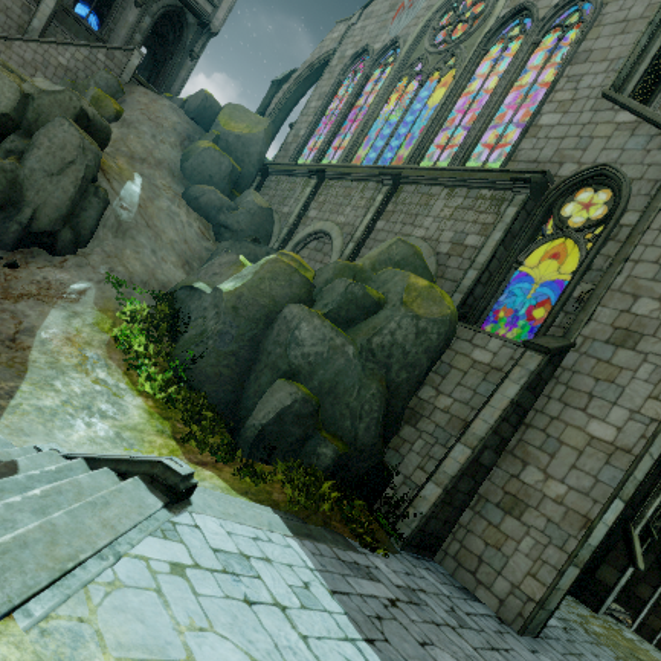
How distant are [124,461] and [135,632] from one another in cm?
335

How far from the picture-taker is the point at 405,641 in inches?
263

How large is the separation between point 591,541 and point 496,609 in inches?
101

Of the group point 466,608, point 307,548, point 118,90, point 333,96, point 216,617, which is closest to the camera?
point 216,617

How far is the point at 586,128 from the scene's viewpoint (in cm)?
1588

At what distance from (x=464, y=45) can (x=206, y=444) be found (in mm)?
19487

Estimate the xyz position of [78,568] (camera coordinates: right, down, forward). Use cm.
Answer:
(-230, 218, 400)

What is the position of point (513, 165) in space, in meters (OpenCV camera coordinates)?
(5.63, -5.05, 17.01)

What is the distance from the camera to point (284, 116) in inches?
1225

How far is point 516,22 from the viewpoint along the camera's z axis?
20543 millimetres

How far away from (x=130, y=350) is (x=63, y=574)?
983cm

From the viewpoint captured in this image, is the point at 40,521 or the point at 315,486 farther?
the point at 315,486

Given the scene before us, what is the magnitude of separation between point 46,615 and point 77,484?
2526mm

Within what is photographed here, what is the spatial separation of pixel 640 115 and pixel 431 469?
10.9 m

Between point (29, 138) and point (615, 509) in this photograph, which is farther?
point (29, 138)

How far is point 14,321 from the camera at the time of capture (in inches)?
441

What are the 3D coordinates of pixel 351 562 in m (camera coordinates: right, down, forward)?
(0.37, 4.22, 8.52)

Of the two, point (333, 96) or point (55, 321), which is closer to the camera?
point (55, 321)

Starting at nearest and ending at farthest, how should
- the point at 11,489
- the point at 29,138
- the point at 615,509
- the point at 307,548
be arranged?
the point at 11,489 → the point at 307,548 → the point at 615,509 → the point at 29,138

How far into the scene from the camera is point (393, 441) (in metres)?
13.8

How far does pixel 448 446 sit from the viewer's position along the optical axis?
12.8 metres

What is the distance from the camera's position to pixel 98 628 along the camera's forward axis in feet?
11.5

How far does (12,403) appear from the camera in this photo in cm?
857
